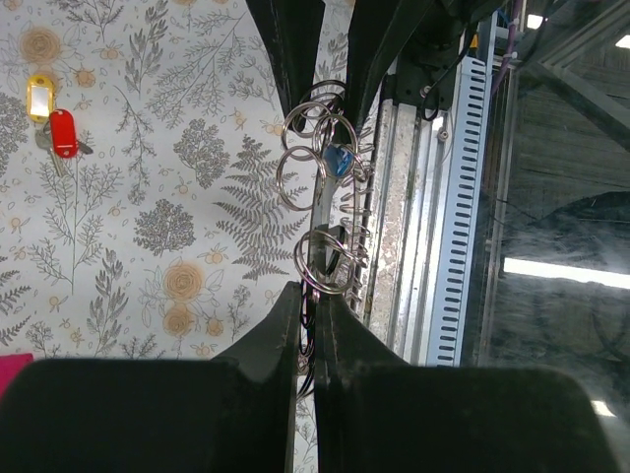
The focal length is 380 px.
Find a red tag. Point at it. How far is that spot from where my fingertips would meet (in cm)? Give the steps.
Where the fingertips would meet: pixel (307, 289), depth ≈ 14.9 cm
Red tag: pixel (62, 122), depth ≈ 38.4 cm
Forward = object depth - fingertip depth = 38.4 - 14.9 = 23.5 cm
Right of the fingertips ≈ -25.5 cm
Down from the fingertips ≈ -13.9 cm
Distance = sqrt(forward^2 + right^2 + down^2) = sqrt(23.5^2 + (-25.5)^2 + (-13.9)^2) = 37.4 cm
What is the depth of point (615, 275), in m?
0.468
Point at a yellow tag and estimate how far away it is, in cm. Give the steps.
Pixel: (40, 88)
Edges: (40, 76), (40, 122)
Size in pixels = 122 - 76 = 46 px
Actual size ≈ 4.8 cm
Depth = focal length * actual size / size in pixels = 380 * 4.8 / 46 = 39.7 cm
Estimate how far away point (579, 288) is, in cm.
46.1
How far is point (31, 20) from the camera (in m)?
0.397
